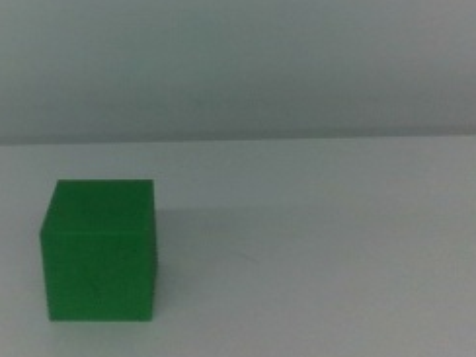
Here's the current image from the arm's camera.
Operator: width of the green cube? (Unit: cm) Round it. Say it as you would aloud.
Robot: five centimetres
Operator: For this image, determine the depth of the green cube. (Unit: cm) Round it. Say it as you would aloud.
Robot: forty-one centimetres
